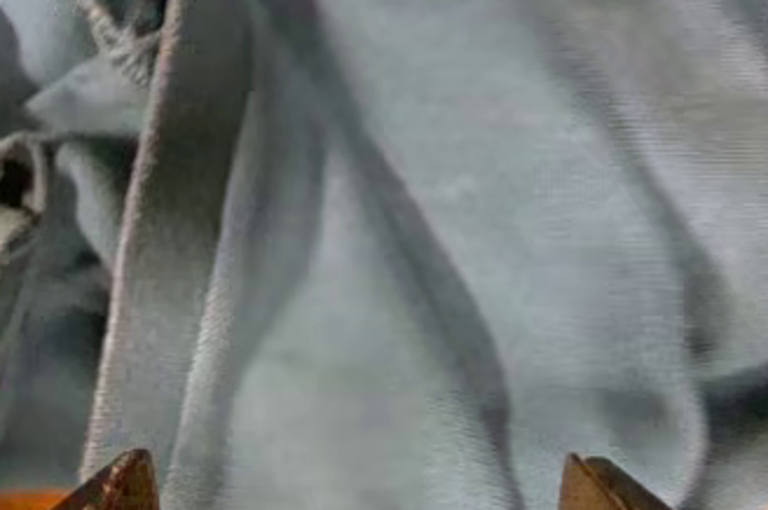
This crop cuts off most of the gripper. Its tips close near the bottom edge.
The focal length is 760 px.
the grey cloth located at (x=375, y=202) approach depth from the gripper tips - 6.9 cm
